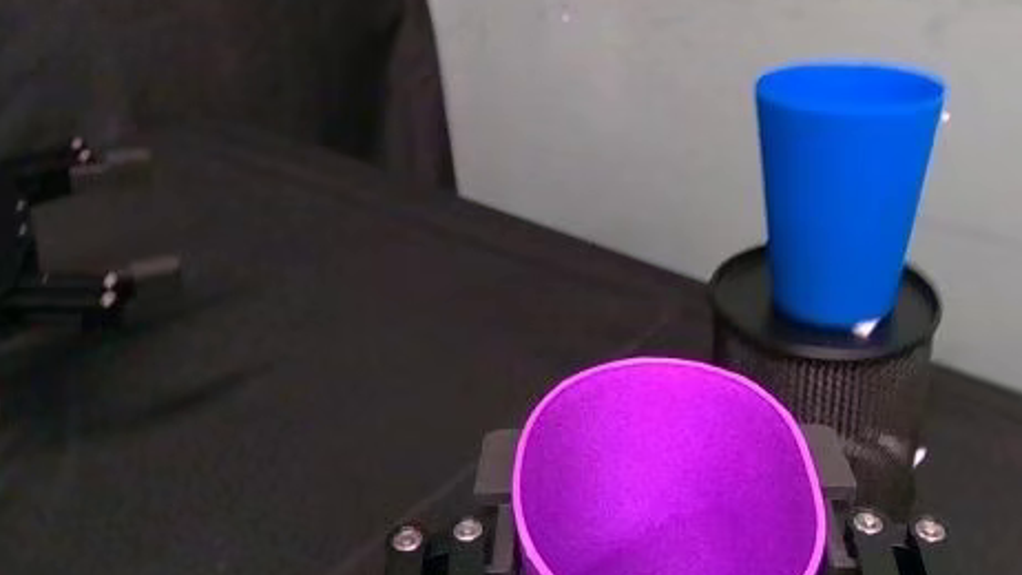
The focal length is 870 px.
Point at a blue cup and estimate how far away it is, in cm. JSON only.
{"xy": [846, 127], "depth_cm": 27.2}
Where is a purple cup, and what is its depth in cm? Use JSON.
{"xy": [669, 500], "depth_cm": 17.1}
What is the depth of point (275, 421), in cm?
41.9
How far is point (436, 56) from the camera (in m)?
1.091
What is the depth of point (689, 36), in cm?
82.9
